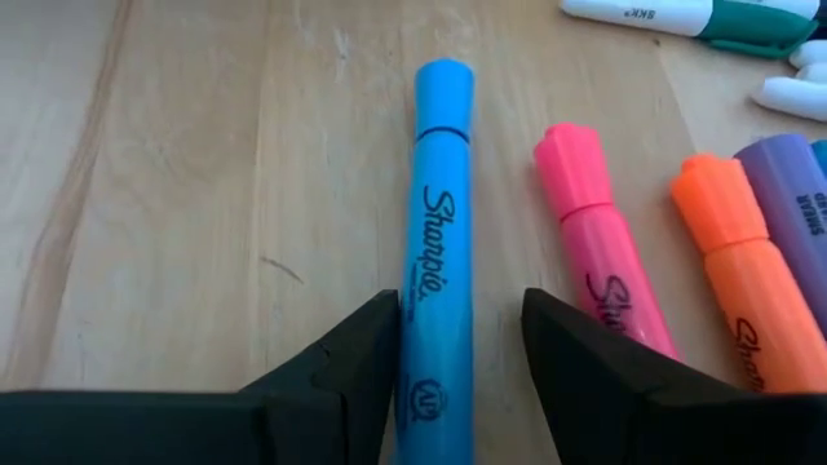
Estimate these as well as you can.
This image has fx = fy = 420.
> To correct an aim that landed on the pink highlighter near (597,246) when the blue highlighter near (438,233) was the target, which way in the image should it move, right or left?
Left.
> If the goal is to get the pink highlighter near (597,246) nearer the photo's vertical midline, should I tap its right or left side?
Right.
